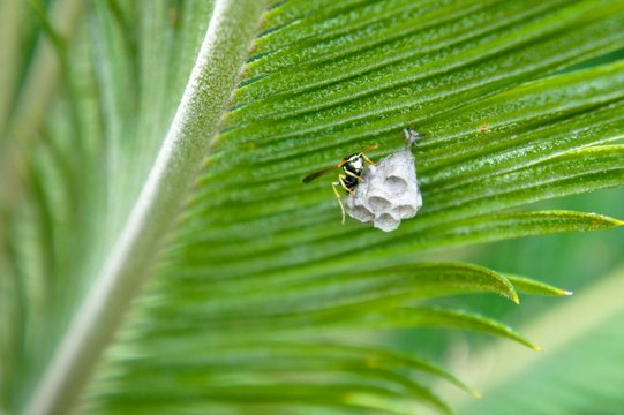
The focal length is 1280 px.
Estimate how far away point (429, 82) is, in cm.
25.7
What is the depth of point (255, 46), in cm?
26.5
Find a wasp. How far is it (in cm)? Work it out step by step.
Location: (347, 173)
Edge pixels: (331, 187), (376, 146)
Size in pixels = √((376 − 331)² + (187 − 146)²) = 61 px
Physical size ≈ 1.3 cm
Depth = focal length × physical size ÷ size in pixels = 1280 × 1.3 ÷ 61 = 27.3 cm
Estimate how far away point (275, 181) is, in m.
0.304
